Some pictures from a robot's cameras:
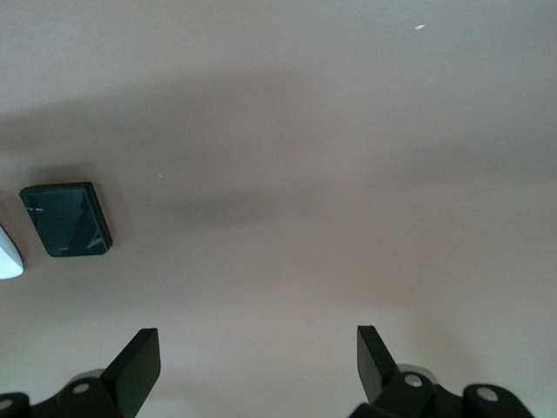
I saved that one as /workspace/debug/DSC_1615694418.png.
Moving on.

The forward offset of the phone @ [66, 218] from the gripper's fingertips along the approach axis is 20 centimeters.
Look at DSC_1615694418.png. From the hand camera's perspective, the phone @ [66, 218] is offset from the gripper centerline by 3 centimeters up.
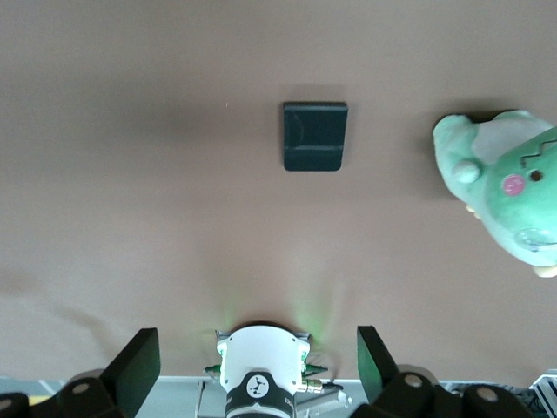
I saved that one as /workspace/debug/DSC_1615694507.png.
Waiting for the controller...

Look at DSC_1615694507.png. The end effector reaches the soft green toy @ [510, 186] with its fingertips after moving 20 centimeters right, 7 centimeters up and 12 centimeters forward.
